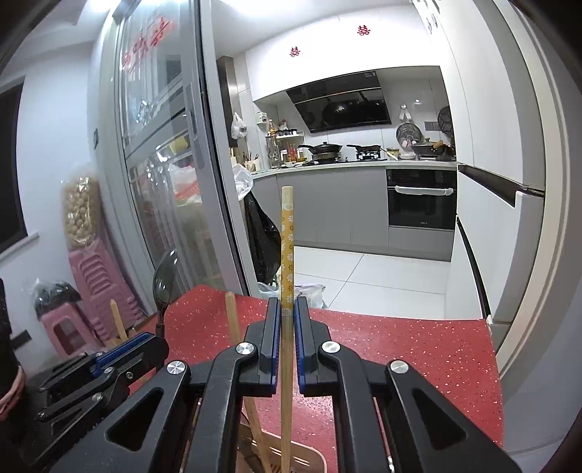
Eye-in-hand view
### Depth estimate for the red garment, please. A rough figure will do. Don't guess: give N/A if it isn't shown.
N/A

### Give a pixel on the black oven, and its distance along the optical axis in meters. Don't guess: give N/A if it isn't shown.
(422, 200), 1.4 m

